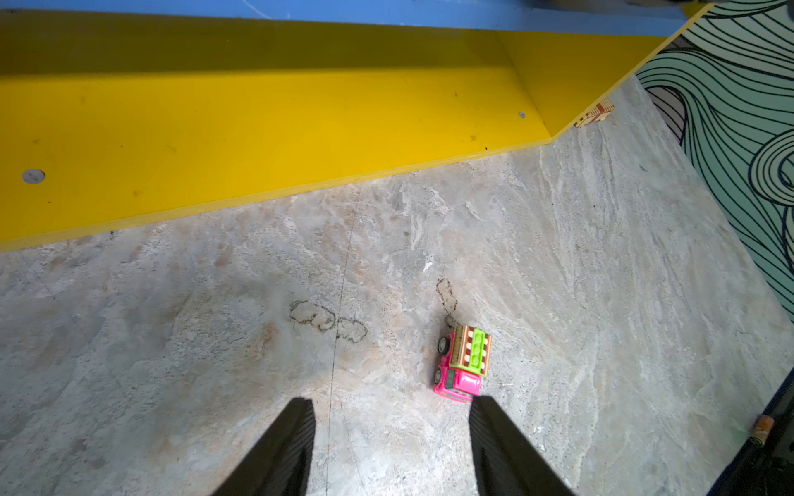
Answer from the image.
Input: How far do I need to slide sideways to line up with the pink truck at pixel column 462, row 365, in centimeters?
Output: Right by 5.0 centimeters.
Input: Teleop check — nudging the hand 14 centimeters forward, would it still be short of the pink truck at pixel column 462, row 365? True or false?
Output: False.
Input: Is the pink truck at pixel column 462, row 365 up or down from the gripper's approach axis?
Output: Down.
